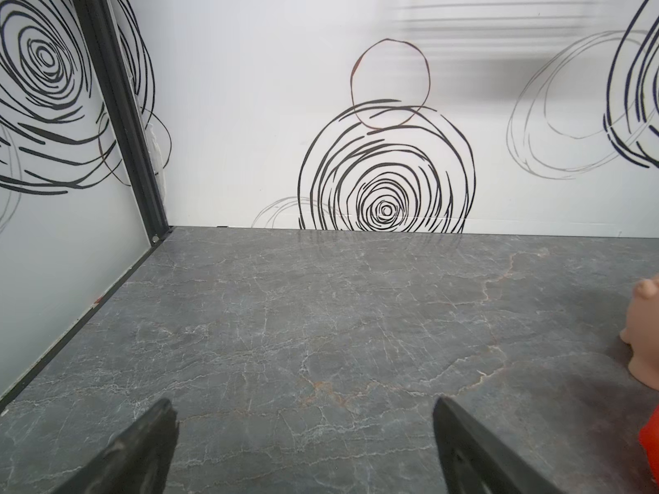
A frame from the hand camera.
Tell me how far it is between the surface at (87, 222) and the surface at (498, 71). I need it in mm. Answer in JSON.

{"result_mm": 628}

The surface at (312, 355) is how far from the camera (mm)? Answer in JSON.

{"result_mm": 271}

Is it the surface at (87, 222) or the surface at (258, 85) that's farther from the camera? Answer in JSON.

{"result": "surface at (258, 85)"}

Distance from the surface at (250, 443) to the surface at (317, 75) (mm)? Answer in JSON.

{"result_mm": 454}

